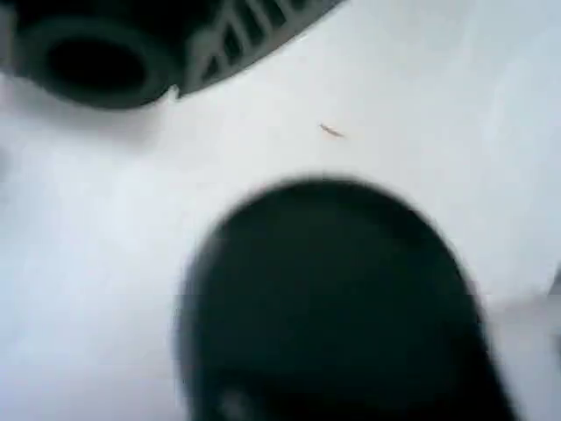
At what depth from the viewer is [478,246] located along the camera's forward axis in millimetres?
219

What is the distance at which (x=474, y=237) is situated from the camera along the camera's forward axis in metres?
0.218

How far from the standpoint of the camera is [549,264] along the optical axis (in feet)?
0.722

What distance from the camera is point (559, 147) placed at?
206 millimetres

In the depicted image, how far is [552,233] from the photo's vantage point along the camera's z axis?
0.216m

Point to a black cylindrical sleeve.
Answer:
(96, 61)

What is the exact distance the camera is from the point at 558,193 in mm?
212

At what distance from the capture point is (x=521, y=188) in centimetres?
21.1
